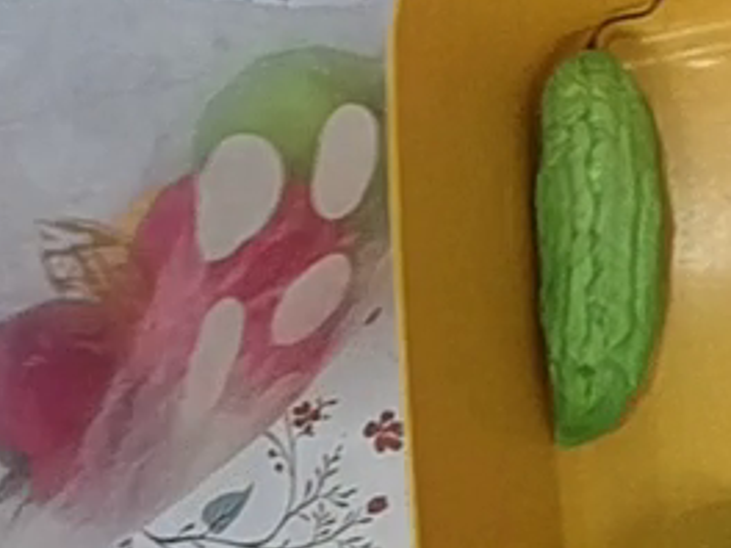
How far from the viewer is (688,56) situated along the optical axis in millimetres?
317

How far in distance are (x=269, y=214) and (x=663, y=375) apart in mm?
164

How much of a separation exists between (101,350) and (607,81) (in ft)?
0.628

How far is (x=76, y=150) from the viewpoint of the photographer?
180mm

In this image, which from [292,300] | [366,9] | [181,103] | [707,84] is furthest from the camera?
[366,9]

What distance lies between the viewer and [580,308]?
0.291m

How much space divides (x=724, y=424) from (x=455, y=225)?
123 millimetres

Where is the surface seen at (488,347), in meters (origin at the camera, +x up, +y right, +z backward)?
(-0.022, 0.037, -0.280)

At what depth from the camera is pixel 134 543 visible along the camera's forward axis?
41.7cm

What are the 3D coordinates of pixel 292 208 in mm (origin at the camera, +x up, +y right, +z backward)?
(16, -18, -233)

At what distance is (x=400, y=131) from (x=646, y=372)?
0.404ft

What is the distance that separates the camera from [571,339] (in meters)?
0.294

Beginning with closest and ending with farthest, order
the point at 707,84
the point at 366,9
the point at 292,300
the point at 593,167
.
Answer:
the point at 292,300, the point at 593,167, the point at 707,84, the point at 366,9

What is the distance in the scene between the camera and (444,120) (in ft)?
0.866

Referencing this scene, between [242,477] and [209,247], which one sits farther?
[242,477]

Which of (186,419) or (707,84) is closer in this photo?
(186,419)

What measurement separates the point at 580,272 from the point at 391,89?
9.2cm

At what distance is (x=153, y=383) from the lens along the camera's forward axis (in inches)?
7.98

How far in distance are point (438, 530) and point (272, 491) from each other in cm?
15.9

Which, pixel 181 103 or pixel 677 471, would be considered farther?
pixel 677 471

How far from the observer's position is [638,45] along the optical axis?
321 mm

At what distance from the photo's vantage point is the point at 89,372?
0.183 meters

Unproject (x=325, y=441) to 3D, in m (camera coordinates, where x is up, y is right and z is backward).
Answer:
(-0.067, -0.016, -0.377)
